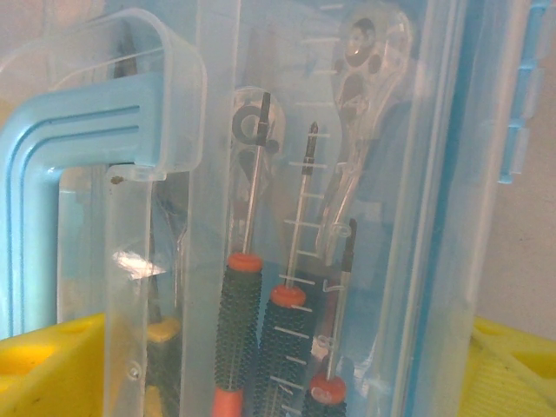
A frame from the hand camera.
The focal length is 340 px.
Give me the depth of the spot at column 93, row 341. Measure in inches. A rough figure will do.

3 inches

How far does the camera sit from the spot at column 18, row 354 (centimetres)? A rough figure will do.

7 centimetres

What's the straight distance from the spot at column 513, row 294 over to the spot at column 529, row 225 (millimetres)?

32 millimetres

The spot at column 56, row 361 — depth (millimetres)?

65 millimetres

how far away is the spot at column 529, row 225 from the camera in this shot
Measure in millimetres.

148 millimetres

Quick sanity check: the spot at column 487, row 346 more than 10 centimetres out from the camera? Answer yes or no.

No

